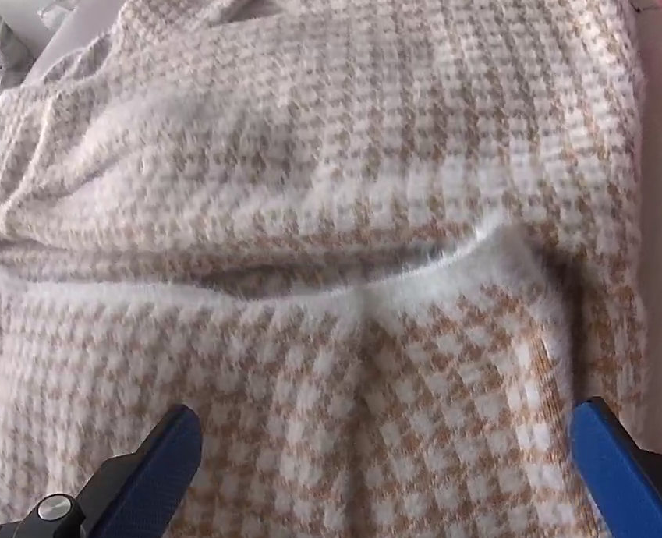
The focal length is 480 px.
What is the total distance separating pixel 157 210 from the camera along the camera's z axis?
203 mm

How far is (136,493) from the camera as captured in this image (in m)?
0.08

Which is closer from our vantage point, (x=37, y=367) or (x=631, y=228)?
(x=631, y=228)

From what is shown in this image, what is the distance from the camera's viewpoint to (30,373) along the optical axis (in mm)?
200

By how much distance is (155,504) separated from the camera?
3.33 inches

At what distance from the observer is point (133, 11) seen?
1.080 feet

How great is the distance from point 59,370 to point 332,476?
0.13m

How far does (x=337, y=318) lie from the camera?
0.17 meters

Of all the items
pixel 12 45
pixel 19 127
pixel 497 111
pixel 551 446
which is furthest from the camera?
pixel 12 45

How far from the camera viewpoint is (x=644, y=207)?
0.531 ft

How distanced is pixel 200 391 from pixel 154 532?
95 millimetres

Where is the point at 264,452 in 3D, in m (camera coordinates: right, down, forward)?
(-0.026, 0.068, 0.169)

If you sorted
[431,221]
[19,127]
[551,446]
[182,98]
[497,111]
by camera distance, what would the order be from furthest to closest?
[19,127]
[182,98]
[497,111]
[431,221]
[551,446]

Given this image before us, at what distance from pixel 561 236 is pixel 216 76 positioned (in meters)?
0.20

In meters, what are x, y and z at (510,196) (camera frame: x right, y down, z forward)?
(0.062, -0.025, 0.158)

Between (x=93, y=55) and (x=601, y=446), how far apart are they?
429 millimetres

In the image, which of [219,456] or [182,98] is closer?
[219,456]

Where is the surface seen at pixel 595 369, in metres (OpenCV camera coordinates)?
(0.088, 0.034, 0.141)

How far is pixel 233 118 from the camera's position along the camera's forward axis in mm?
222

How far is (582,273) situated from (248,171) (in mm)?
144

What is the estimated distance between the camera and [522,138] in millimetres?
187

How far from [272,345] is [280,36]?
0.17 metres

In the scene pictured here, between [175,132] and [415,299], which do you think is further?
[175,132]
